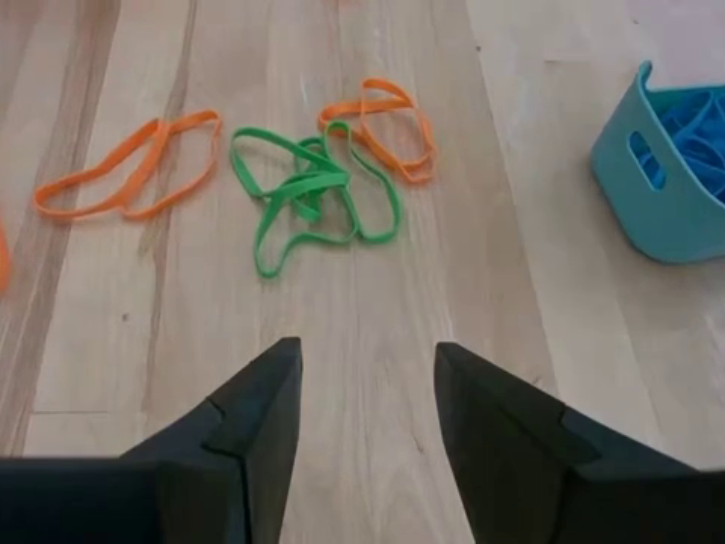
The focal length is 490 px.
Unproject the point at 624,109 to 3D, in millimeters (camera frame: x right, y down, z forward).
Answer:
(136, -85, 264)

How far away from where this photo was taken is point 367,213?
0.862 feet

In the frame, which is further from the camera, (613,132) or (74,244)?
(613,132)

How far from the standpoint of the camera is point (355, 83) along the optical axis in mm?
304

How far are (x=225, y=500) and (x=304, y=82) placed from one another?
284 mm

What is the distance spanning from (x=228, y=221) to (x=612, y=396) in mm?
206

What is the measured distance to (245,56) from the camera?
29.8cm

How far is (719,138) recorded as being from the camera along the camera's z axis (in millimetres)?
289

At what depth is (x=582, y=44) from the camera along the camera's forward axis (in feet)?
1.178

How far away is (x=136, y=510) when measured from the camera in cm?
3.4

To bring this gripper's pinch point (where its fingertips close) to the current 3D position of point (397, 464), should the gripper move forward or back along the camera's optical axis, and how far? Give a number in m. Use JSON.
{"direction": "forward", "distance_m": 0.100}

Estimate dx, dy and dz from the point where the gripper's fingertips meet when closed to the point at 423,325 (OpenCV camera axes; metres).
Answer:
(0.027, 0.007, 0.130)

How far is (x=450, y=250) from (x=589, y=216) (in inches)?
3.53

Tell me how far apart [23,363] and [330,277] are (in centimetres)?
14.1

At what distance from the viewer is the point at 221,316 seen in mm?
223

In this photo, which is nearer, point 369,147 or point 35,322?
point 35,322

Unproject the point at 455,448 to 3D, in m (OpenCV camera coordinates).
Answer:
(0.017, 0.033, 0.094)

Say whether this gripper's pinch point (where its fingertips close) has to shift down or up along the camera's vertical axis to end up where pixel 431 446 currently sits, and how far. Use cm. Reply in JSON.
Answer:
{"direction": "down", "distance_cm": 5.7}

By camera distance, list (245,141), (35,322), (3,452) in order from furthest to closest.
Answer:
(245,141)
(35,322)
(3,452)

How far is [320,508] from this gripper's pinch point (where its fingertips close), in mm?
117

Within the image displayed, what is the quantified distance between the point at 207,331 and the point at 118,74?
0.168 m

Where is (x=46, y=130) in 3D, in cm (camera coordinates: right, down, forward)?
(-17.0, -7.6, 24.9)

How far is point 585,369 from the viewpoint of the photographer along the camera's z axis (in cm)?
24.6

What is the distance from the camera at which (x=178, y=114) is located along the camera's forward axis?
0.884ft

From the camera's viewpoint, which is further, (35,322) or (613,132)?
(613,132)

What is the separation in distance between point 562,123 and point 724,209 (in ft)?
0.393

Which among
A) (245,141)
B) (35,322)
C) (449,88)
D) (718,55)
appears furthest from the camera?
(718,55)
